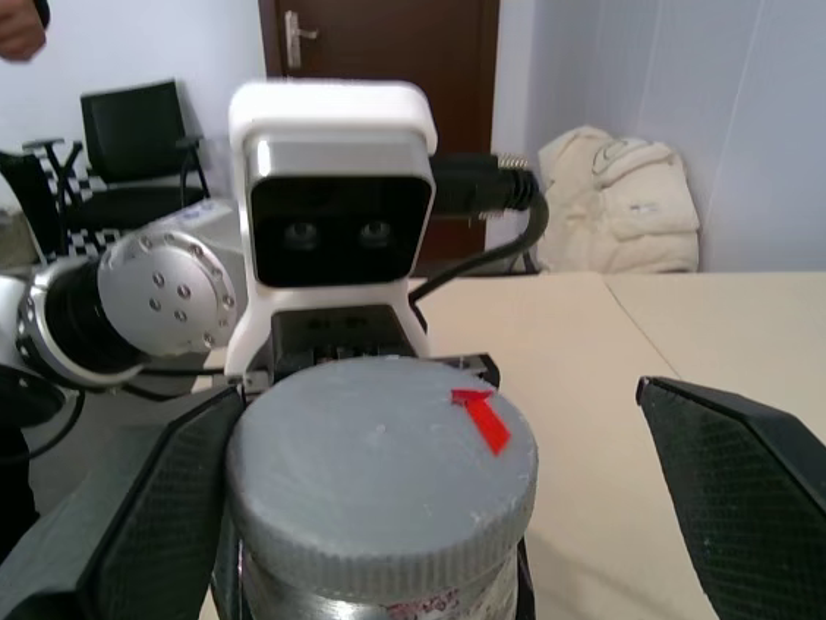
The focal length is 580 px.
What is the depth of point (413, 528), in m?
0.074
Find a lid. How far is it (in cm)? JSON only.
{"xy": [372, 494], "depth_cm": 7.8}
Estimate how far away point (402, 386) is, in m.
0.097
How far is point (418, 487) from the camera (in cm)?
7.9
